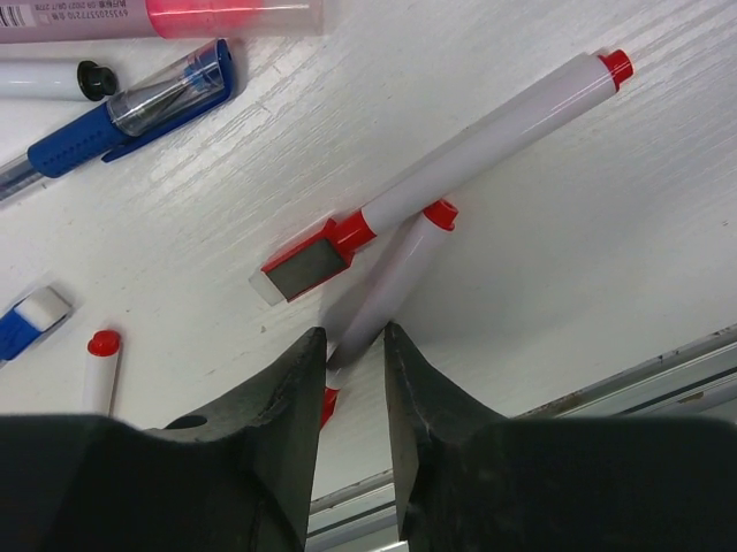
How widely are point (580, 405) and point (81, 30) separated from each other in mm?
178

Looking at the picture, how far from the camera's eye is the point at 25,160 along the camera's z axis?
0.128m

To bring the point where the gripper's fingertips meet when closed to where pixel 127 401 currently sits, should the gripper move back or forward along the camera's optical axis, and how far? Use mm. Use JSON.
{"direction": "forward", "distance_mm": 27}

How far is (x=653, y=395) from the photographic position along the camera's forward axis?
0.484 ft

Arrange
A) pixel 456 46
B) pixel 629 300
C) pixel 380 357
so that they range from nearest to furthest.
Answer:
pixel 456 46
pixel 629 300
pixel 380 357

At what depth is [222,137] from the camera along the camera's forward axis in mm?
122

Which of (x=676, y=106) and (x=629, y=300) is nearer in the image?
(x=676, y=106)

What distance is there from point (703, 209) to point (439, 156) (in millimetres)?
70

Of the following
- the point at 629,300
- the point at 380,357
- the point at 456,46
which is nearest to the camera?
the point at 456,46

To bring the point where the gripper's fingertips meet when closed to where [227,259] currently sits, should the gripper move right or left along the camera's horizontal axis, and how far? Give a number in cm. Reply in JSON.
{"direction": "left", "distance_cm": 3.9}

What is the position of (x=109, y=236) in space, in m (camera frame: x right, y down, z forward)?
(-0.081, -0.013, 0.141)

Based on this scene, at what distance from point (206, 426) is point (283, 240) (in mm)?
72

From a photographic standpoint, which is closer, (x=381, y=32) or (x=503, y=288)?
(x=381, y=32)

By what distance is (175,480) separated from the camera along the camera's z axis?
46 millimetres

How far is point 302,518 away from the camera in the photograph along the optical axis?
103mm

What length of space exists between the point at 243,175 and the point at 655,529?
4.73 inches

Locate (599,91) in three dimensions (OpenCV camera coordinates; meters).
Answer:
(0.053, -0.044, 0.105)

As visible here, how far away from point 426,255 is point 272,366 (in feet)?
0.169

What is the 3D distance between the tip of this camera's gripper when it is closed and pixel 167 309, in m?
0.064

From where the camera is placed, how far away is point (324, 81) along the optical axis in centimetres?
11.3

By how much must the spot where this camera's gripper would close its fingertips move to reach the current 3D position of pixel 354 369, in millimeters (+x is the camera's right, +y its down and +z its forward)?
(0, 11, 5)

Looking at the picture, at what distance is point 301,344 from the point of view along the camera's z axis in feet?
0.415

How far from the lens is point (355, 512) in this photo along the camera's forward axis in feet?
0.682

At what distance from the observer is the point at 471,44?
105 mm

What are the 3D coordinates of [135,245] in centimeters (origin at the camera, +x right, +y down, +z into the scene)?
(-7.4, -1.1, 14.2)

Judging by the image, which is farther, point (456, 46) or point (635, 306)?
point (635, 306)

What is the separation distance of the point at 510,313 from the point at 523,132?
54 millimetres
